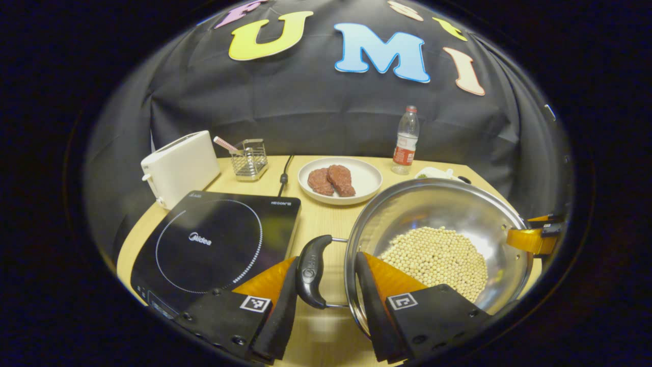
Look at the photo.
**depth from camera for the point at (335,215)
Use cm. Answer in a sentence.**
Relative to the camera, the point at (335,215) sits at a depth of 32.2 cm.

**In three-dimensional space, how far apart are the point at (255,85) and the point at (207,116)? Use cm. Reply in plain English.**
Straight-line distance, the point at (255,85) to the point at (207,116): 24.8 cm.

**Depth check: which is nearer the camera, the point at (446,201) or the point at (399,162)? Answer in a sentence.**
Out of the point at (446,201) and the point at (399,162), closest to the camera is the point at (446,201).

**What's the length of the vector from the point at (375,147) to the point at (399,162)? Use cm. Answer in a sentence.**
In the real scene, the point at (375,147) and the point at (399,162) are separated by 14.7 cm, point to point.

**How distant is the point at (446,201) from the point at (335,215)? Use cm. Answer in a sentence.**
The Euclidean distance from the point at (335,215) to the point at (446,201) measures 21.1 cm.

